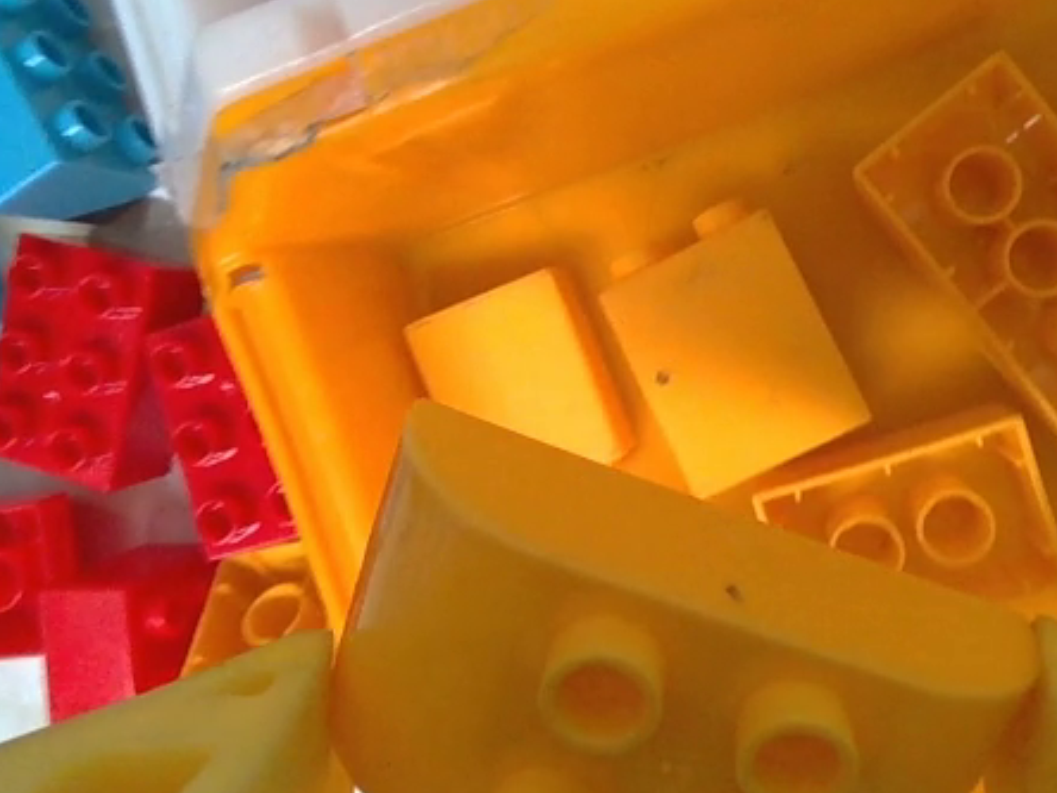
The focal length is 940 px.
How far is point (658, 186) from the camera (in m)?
0.19
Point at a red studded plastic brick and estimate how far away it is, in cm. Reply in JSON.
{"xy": [70, 413], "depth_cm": 19.0}
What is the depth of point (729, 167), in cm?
18.4
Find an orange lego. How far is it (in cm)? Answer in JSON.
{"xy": [984, 191], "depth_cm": 16.0}
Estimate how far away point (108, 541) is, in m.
0.21
